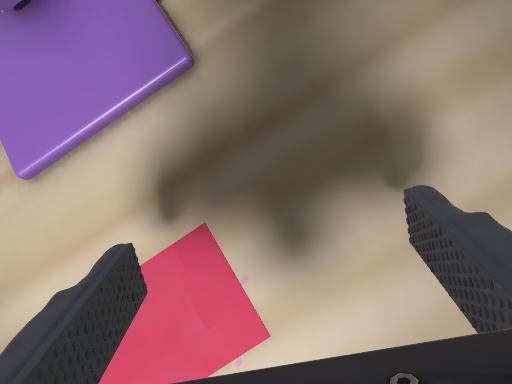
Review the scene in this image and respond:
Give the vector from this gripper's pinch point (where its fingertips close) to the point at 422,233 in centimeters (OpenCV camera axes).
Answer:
(5.2, -0.6, -2.8)

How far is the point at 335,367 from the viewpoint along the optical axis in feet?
0.228

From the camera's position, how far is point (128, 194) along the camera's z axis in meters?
0.264

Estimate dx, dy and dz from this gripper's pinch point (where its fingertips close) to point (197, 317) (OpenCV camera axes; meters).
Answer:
(-0.037, 0.045, 0.053)

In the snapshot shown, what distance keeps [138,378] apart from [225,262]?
0.076 m

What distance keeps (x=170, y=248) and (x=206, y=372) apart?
0.068m

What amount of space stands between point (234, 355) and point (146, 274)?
0.066m

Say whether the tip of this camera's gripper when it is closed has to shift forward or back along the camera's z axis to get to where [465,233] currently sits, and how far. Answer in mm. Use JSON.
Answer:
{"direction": "back", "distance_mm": 58}

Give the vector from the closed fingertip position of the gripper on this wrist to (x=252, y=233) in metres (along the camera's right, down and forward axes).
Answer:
(-0.008, 0.001, 0.058)

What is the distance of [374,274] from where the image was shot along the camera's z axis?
0.733 ft

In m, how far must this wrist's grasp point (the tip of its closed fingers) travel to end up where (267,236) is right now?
0.056

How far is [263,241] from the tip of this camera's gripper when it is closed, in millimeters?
56

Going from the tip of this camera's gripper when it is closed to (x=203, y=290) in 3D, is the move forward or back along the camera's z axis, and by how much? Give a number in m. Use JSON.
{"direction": "forward", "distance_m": 0.056}

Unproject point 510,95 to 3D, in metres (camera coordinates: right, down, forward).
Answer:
(0.129, -0.049, 0.228)

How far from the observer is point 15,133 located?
10.95 inches

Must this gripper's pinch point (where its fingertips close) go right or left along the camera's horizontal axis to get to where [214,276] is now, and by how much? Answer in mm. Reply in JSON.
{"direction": "left", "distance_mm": 28}

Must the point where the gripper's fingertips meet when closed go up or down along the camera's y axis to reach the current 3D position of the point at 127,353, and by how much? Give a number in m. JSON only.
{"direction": "down", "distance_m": 0.066}

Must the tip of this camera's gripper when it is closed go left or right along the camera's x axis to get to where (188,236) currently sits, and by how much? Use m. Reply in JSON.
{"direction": "left", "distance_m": 0.043}

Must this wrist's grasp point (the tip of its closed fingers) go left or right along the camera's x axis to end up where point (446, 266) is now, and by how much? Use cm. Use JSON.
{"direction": "right", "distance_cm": 5.2}

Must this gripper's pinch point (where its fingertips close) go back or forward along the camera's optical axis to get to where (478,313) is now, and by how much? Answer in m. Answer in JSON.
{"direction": "back", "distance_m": 0.068}
